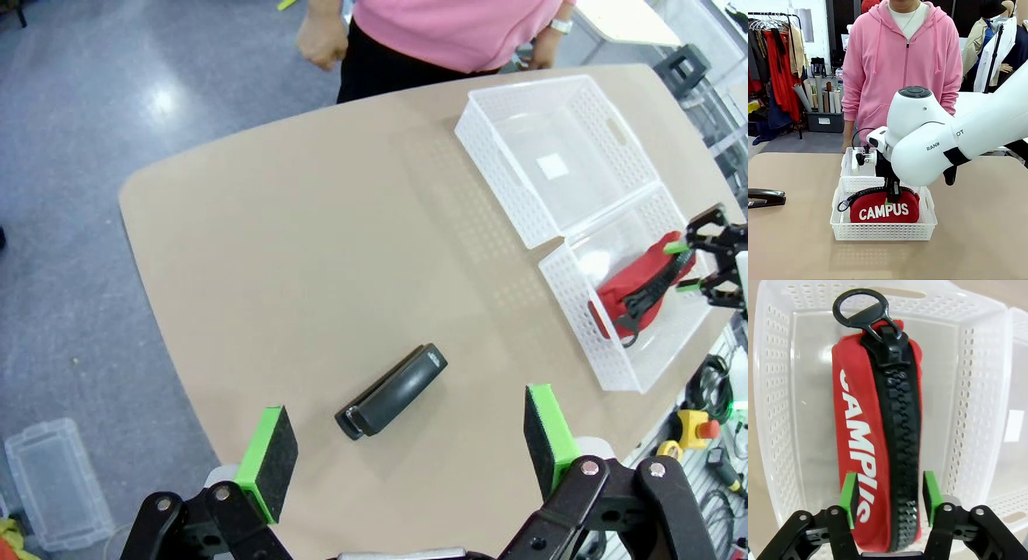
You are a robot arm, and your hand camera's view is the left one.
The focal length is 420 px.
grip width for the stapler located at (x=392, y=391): 4 centimeters
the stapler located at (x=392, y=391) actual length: 12 centimeters
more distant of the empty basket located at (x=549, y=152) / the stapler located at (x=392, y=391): the empty basket
